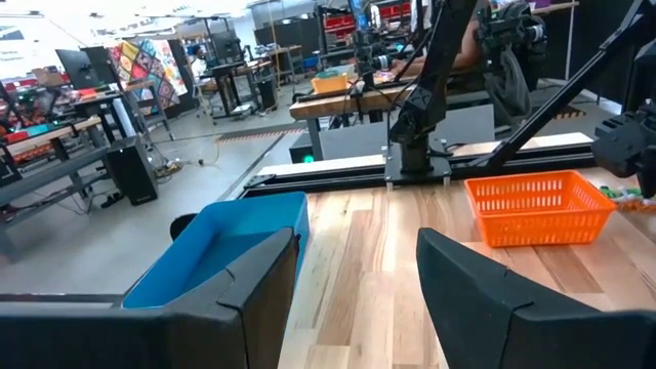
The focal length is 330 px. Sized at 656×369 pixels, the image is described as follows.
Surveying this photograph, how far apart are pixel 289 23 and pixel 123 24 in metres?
2.336

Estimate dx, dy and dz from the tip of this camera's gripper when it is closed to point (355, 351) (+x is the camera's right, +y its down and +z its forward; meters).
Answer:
(0.016, 0.149, 0.230)

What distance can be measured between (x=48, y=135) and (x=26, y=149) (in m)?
0.209

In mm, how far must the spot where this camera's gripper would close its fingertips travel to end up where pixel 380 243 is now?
401

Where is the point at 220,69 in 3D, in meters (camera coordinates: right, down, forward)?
(-1.718, -1.857, 5.199)

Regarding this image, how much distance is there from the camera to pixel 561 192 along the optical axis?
0.484 m

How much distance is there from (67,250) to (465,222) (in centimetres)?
317.9

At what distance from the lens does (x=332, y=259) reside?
488mm

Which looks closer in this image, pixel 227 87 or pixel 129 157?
pixel 129 157

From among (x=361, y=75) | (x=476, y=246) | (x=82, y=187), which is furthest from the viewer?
(x=82, y=187)

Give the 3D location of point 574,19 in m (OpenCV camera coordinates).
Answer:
(2.272, -1.556, 3.054)

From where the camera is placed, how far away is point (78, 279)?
2.199 meters

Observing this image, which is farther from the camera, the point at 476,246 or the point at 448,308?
the point at 476,246

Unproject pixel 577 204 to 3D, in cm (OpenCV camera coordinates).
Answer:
(34.3, 2.4, 45.6)

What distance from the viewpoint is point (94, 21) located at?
435.3cm

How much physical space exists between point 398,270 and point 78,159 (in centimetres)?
382.9

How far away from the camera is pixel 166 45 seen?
16.372 ft

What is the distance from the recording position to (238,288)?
0.065m

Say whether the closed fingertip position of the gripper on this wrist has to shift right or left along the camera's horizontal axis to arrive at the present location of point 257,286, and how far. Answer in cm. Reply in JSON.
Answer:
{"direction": "left", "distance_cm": 2.5}

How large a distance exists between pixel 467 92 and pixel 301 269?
1.513 metres

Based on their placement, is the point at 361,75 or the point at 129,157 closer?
the point at 361,75

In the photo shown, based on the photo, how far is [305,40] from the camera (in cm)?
520.8

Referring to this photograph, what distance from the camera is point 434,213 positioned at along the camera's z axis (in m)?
0.546

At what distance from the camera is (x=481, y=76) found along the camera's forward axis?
1652 mm

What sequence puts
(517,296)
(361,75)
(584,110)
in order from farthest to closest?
(584,110), (361,75), (517,296)

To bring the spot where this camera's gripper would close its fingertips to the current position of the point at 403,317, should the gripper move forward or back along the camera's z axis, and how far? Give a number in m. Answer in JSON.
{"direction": "forward", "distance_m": 0.258}

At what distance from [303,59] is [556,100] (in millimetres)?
5295
